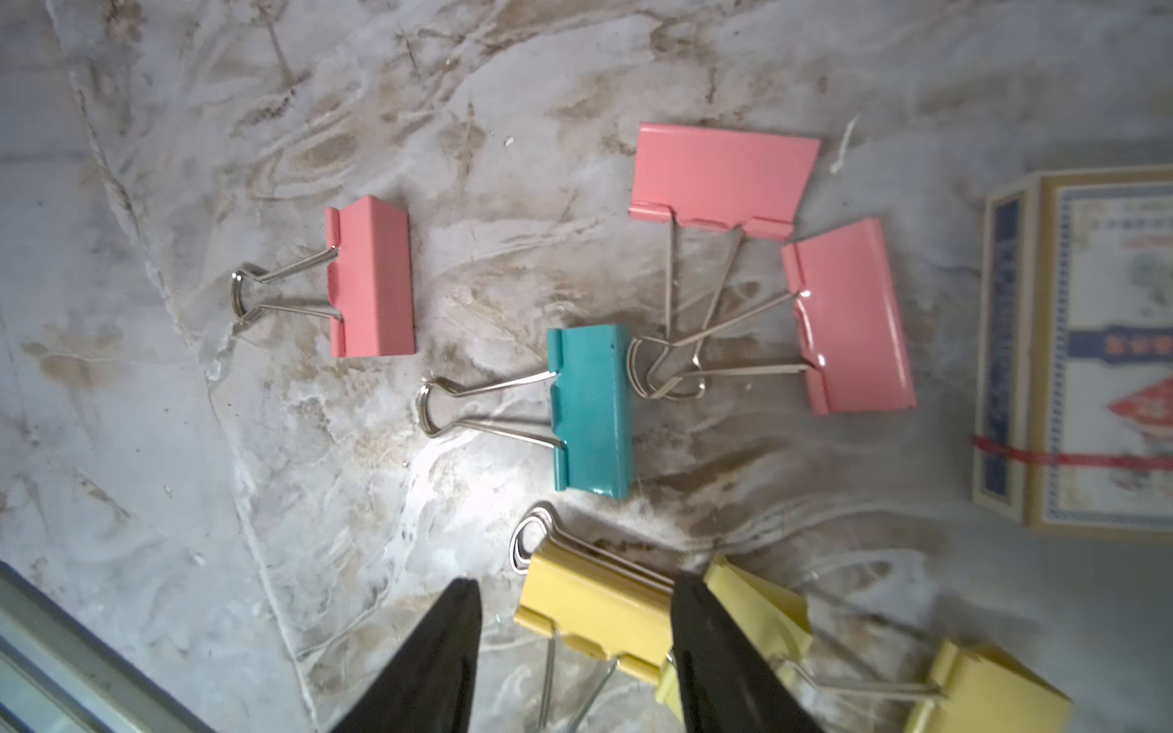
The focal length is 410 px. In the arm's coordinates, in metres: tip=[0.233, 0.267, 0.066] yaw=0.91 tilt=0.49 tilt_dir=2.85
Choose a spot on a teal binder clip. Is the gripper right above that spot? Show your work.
Teal binder clip: at (588, 390)
Spot straight below the gripper: (608, 515)
Offset right in the picture ≈ -0.004 m
Offset up in the picture ≈ 0.043 m
Picture right, in the arm's axes = (cos(yaw), sin(yaw)) = (cos(0.91), sin(0.91)) = (0.614, 0.790)
Picture up, in the arm's axes = (-sin(yaw), cos(yaw)) = (-0.790, 0.614)
Move = offset right · picture right + offset up · picture up = -0.004 · (0.614, 0.790) + 0.043 · (-0.790, 0.614) = (-0.036, 0.023) m
Target = tip + move = (0.233, 0.267) + (-0.036, 0.023) = (0.197, 0.290) m
Distance to move = √((-0.036)² + 0.023²) = 0.043 m
Lined up (within 0.02 m)? 0.043 ≥ 0.02, so no
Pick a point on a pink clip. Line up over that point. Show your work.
Pink clip: at (837, 266)
Spot straight below the gripper: (608, 515)
Offset right in the picture ≈ 0.068 m
Offset up in the picture ≈ 0.078 m
Picture right, in the arm's axes = (cos(yaw), sin(yaw)) = (cos(0.91), sin(0.91)) = (0.614, 0.790)
Picture up, in the arm's axes = (-sin(yaw), cos(yaw)) = (-0.790, 0.614)
Move = offset right · picture right + offset up · picture up = 0.068 · (0.614, 0.790) + 0.078 · (-0.790, 0.614) = (-0.020, 0.102) m
Target = tip + move = (0.233, 0.267) + (-0.020, 0.102) = (0.213, 0.369) m
Distance to move = √((-0.020)² + 0.102²) = 0.104 m
Lined up before the move (within 0.02 m)? 0.104 ≥ 0.02, so no
